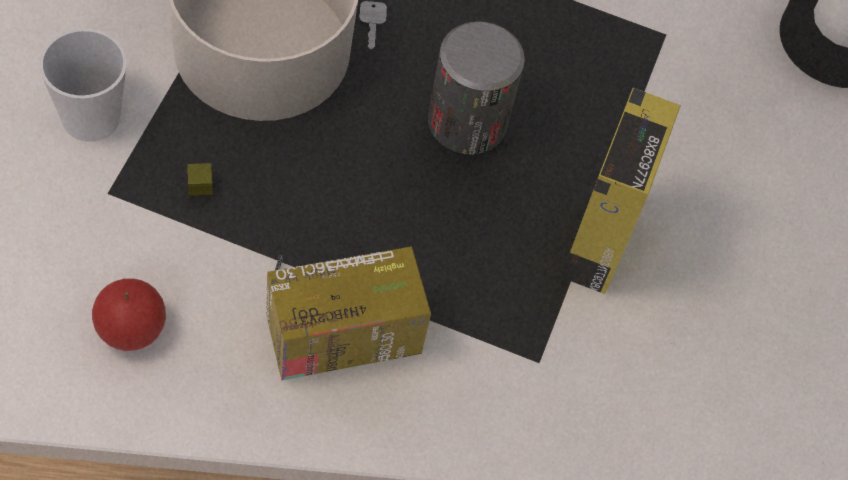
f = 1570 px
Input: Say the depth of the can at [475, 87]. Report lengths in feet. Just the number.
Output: 4.4
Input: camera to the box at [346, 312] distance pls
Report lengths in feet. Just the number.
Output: 4.1
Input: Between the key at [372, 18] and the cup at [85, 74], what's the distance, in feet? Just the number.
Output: 0.9
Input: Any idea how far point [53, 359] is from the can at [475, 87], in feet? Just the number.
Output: 1.4
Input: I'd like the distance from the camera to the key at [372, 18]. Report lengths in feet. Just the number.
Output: 4.9
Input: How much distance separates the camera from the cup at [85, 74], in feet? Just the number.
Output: 4.6
